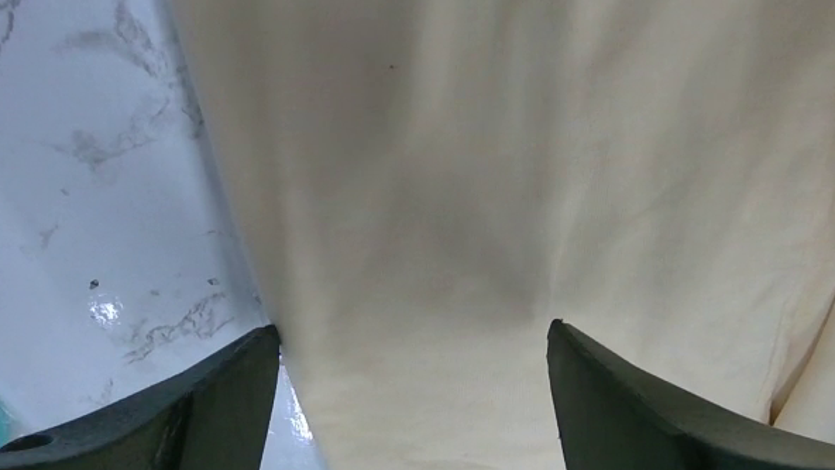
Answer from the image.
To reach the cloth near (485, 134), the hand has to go right.
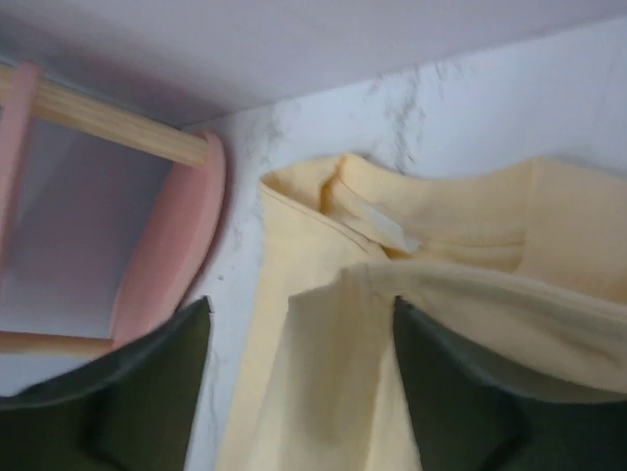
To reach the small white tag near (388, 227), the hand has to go right.
